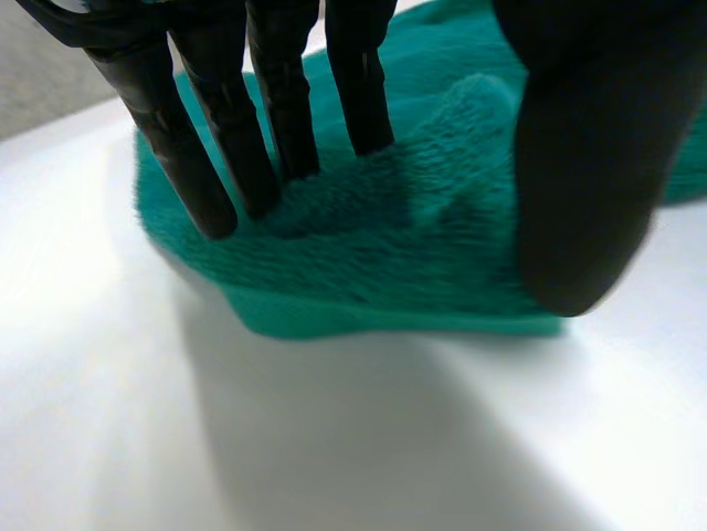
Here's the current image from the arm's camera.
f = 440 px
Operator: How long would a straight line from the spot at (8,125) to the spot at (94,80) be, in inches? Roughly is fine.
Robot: About 5 inches.
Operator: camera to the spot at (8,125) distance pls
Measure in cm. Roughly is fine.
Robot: It's about 53 centimeters away.
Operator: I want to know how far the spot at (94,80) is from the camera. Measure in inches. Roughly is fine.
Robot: About 22 inches.
